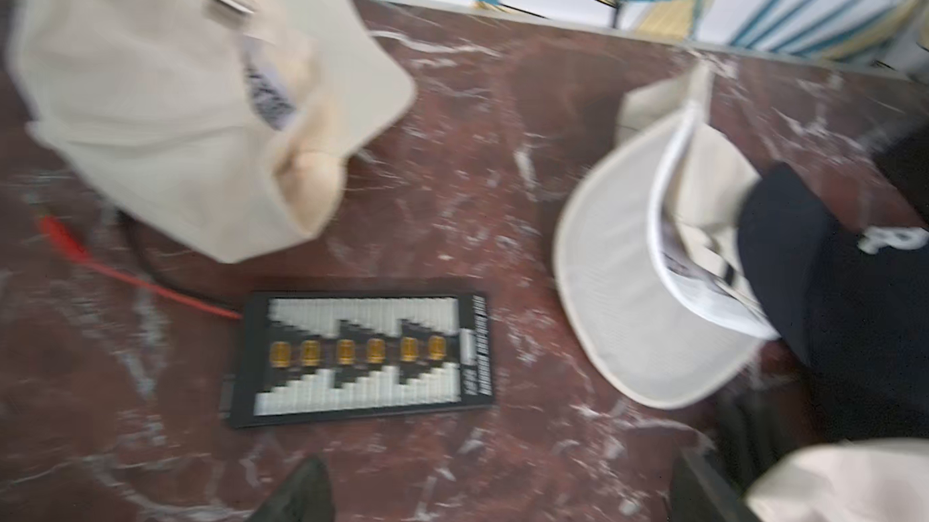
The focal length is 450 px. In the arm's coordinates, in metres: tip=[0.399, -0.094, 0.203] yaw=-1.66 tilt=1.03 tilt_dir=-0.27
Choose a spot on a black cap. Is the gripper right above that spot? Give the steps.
Black cap: at (917, 324)
Where the gripper would land: (401, 490)
Offset right in the picture ≈ 0.323 m
Offset up in the picture ≈ 0.090 m
Picture right, in the arm's axes = (cos(yaw), sin(yaw)) = (cos(-1.66), sin(-1.66)) = (-0.089, -0.996)
Picture up, in the arm's axes = (-sin(yaw), cos(yaw)) = (0.996, -0.089)
Move = offset right * picture right + offset up * picture up = 0.323 * (-0.089, -0.996) + 0.090 * (0.996, -0.089) = (0.061, -0.330) m
New position = tip + move = (0.399, -0.094) + (0.061, -0.330) = (0.460, -0.424) m
Length of the move = sqrt(0.061^2 + (-0.330)^2) = 0.336 m
Lined up (within 0.02 m)? 0.336 >= 0.02, so no
